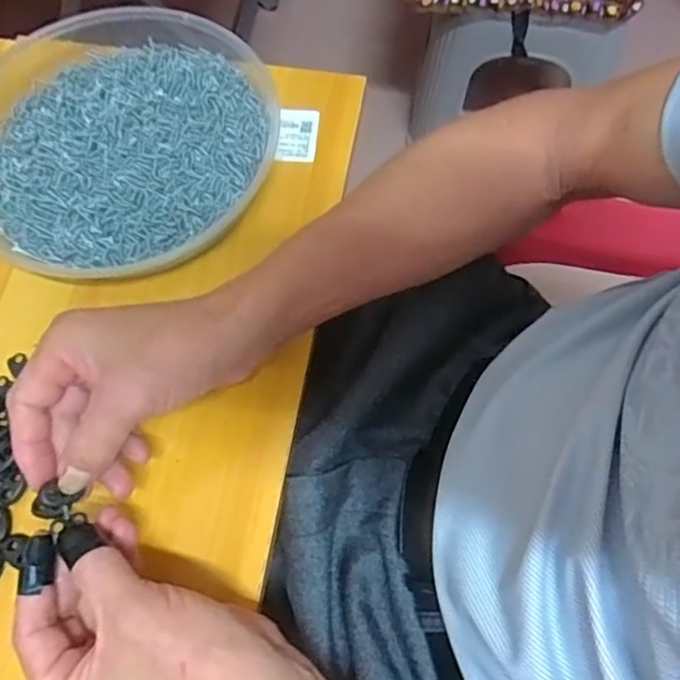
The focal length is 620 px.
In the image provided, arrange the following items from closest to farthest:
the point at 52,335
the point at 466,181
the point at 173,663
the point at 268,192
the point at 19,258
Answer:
the point at 173,663 → the point at 52,335 → the point at 466,181 → the point at 19,258 → the point at 268,192

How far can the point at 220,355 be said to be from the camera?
1.044 feet

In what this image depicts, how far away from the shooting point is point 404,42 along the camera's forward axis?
115.9cm

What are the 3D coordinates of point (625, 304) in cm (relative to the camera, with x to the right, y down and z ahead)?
(16.5, -2.1, 35.0)

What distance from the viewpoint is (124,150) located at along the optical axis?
17.97 inches

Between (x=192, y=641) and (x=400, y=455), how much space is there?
168 mm

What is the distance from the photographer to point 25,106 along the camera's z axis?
478 millimetres

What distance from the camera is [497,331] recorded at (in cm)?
45.3

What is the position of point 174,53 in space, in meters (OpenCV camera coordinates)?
(-0.129, -0.225, 0.485)

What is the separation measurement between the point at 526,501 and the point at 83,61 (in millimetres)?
462

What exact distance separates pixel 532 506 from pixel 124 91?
1.357ft

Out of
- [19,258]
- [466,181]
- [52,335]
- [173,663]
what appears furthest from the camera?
[19,258]

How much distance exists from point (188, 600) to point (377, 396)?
0.164m

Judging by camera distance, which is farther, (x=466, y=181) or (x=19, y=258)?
(x=19, y=258)

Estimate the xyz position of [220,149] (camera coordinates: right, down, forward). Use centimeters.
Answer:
(-8.6, -13.9, 45.1)

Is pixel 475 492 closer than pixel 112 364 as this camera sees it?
No

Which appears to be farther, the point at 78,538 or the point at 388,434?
the point at 388,434

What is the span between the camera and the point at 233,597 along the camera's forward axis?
1.172 feet

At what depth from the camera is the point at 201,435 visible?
1.303 ft

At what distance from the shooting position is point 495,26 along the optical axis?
812 millimetres

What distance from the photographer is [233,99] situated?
18.12 inches

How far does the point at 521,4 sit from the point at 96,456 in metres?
0.738

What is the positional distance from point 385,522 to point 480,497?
78 millimetres
